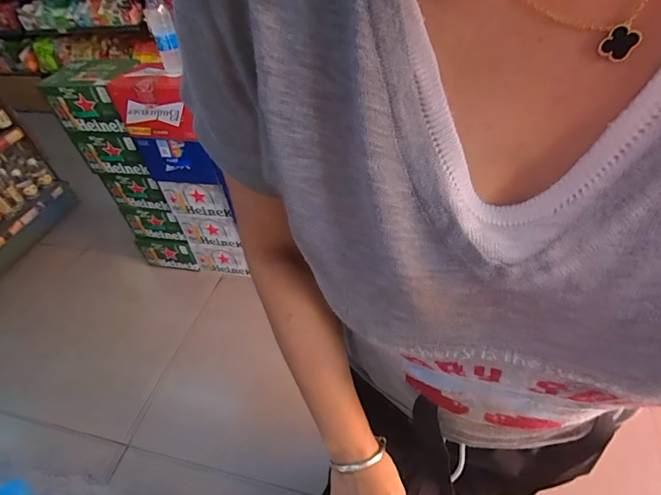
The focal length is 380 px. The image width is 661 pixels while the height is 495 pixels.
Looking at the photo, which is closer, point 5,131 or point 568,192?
point 568,192

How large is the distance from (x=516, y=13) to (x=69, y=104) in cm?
150.8

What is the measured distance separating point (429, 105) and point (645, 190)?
0.299 ft

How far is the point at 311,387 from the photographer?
0.38 m

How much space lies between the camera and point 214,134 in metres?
0.28

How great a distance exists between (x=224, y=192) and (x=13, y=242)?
5.134 feet

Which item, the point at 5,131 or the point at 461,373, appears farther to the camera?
the point at 5,131

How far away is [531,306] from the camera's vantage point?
0.18 m

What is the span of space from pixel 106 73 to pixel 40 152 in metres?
1.29

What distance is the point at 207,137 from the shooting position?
28.7 cm

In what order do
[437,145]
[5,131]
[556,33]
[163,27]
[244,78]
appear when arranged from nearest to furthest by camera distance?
[556,33] < [437,145] < [244,78] < [163,27] < [5,131]

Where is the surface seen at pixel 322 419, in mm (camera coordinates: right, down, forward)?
(-9, 178, 387)

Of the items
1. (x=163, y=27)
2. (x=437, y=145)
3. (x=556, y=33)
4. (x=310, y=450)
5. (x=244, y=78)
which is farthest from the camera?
(x=310, y=450)

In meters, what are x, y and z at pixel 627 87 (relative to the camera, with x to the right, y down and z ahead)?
(0.109, -0.059, 0.143)

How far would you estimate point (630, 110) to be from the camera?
14.6 centimetres

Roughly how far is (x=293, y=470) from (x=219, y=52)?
1.44 metres

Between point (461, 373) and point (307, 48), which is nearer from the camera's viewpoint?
point (307, 48)

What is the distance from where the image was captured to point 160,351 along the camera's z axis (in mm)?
2004

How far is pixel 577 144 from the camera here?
0.525 feet

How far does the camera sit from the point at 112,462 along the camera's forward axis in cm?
123.0

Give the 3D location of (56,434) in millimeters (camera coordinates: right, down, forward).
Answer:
(-1199, 817, 1601)

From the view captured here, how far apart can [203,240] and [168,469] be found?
885 mm

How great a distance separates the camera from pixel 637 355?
0.17 meters
